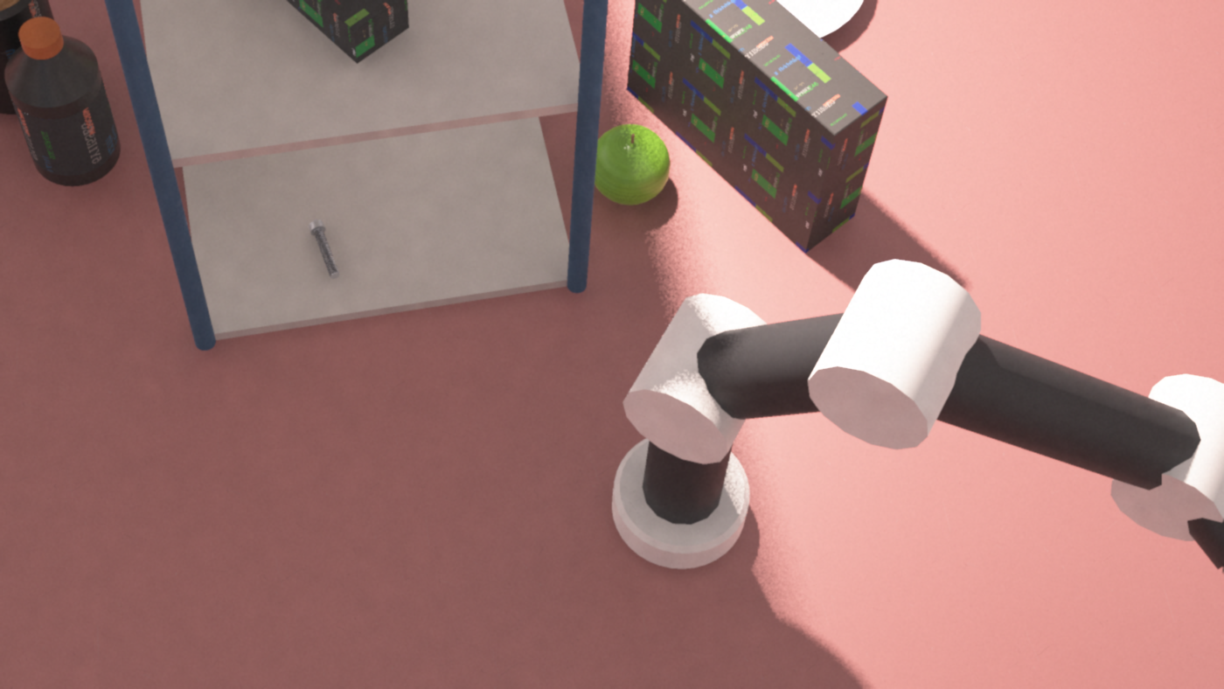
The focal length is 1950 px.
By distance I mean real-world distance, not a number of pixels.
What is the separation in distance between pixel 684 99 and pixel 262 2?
36.8 centimetres

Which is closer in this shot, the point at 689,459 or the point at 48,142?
the point at 689,459

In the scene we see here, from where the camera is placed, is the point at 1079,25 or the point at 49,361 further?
the point at 1079,25

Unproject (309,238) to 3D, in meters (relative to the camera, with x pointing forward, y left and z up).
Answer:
(1.532, 0.238, 0.084)

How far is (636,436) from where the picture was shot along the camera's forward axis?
1.469 m

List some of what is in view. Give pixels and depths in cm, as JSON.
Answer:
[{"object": "box", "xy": [760, 106], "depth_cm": 148.0}, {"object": "bolt", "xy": [323, 247], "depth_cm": 151.8}]

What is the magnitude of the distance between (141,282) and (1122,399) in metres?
0.751

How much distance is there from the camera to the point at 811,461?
1466mm

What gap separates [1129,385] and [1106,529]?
12.8 centimetres

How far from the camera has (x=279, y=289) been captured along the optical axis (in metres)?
1.507

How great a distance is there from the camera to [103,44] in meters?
1.630

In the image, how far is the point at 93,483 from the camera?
4.681 ft

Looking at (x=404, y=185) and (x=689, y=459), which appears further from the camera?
(x=404, y=185)

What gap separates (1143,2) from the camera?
1712mm

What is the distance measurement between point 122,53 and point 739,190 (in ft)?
1.871

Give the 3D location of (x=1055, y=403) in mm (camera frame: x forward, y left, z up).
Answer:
(1177, -268, -36)

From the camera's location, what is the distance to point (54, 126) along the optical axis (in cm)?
148.7

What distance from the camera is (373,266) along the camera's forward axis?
152.2cm
